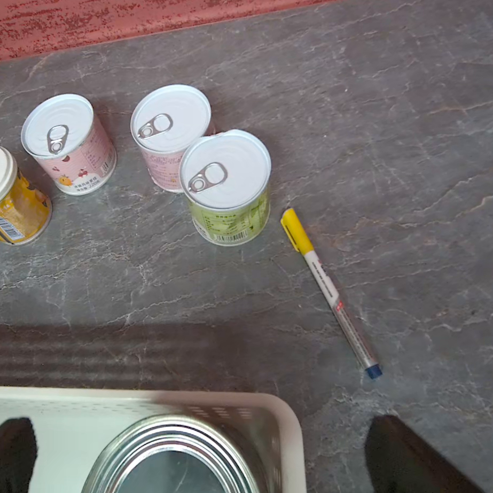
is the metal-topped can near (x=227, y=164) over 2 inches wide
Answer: Yep.
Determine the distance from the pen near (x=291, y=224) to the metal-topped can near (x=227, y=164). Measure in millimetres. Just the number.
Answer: 78
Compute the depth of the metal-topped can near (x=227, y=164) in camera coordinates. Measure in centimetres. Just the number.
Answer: 29.6
